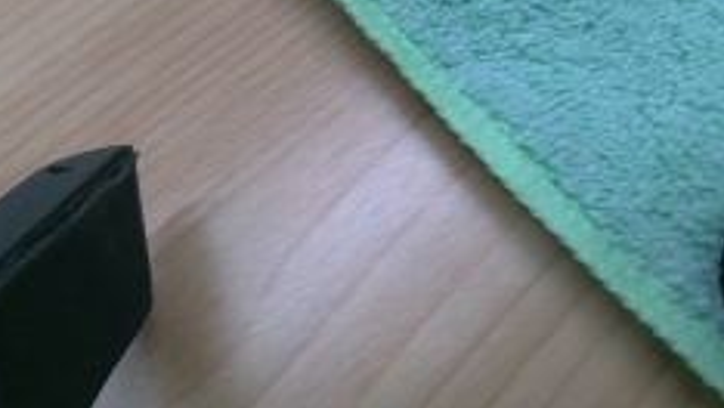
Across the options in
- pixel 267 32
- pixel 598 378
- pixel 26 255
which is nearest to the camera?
pixel 26 255

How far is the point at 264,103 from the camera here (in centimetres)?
11.4

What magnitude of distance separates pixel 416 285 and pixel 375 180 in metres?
0.018

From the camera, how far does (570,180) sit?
3.71 inches

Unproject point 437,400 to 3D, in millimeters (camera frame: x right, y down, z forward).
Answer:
(11, 29, 98)

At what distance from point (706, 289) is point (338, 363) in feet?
0.174

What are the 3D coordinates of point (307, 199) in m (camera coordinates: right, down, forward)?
(-0.009, -0.001, 0.108)

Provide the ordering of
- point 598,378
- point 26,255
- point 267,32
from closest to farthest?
point 26,255 → point 598,378 → point 267,32

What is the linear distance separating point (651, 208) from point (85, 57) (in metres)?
0.096

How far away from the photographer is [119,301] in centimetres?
8.5

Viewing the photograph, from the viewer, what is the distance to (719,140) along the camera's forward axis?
0.095 m

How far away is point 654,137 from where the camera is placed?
0.311 feet

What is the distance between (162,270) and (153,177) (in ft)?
0.051

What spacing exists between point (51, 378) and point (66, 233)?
15 mm

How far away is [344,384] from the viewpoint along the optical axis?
0.326ft

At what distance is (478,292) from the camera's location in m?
0.102

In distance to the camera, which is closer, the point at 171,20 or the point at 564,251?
the point at 564,251

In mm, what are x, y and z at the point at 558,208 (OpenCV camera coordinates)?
(28, 1, 95)

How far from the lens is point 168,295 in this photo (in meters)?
0.105

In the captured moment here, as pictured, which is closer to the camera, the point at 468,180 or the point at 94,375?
the point at 94,375

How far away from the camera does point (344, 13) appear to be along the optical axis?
0.370 ft
